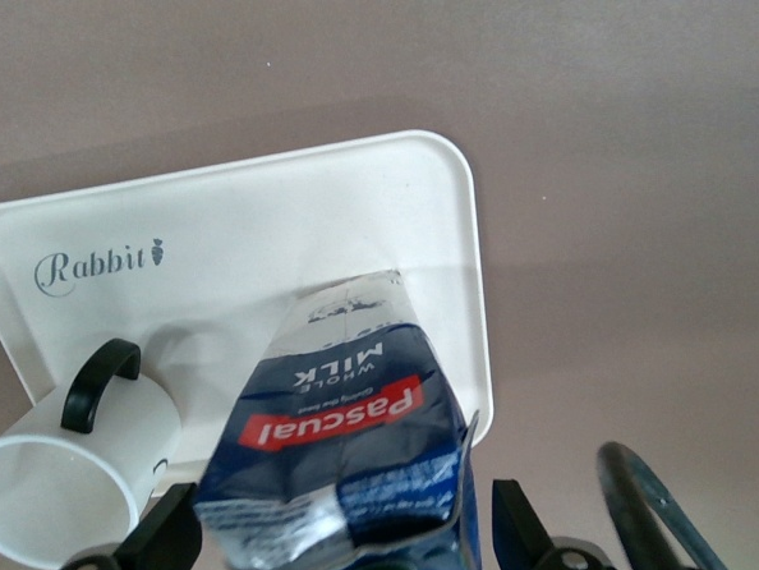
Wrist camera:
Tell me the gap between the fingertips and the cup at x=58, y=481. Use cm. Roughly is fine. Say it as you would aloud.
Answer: Twenty-four centimetres.
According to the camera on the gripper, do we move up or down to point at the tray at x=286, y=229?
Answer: Up.
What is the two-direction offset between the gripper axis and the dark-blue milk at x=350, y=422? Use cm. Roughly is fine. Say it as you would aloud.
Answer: Right: zero centimetres; up: three centimetres.
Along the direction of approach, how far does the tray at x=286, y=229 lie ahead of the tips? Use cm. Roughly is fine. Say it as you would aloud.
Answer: Fourteen centimetres.
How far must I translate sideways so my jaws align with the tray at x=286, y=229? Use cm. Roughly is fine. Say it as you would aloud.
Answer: Left: four centimetres.
